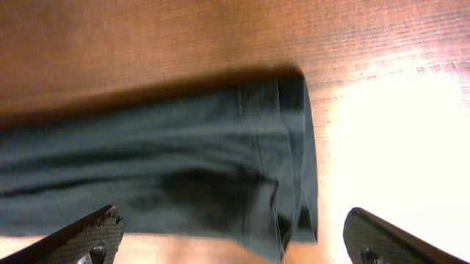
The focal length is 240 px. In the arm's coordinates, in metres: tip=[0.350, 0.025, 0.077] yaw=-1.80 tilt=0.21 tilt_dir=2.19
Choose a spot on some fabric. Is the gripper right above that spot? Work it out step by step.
Fabric: at (200, 161)
Spot straight below the gripper: (249, 118)
Error right in the picture: about -0.039 m
Error up in the picture: about -0.047 m
Picture right, in the arm's axes = (cos(yaw), sin(yaw)) = (cos(-1.80), sin(-1.80)) = (-0.227, -0.974)
Picture up, in the arm's axes = (-sin(yaw), cos(yaw)) = (0.974, -0.227)
Move = error right * picture right + error up * picture up = -0.039 * (-0.227, -0.974) + (-0.047) * (0.974, -0.227) = (-0.037, 0.049) m
New position = tip + move = (0.350, 0.025) + (-0.037, 0.049) = (0.313, 0.074) m
Distance to move = sqrt((-0.037)^2 + 0.049^2) = 0.061 m
Lined up (within 0.02 m)? 0.061 >= 0.02, so no
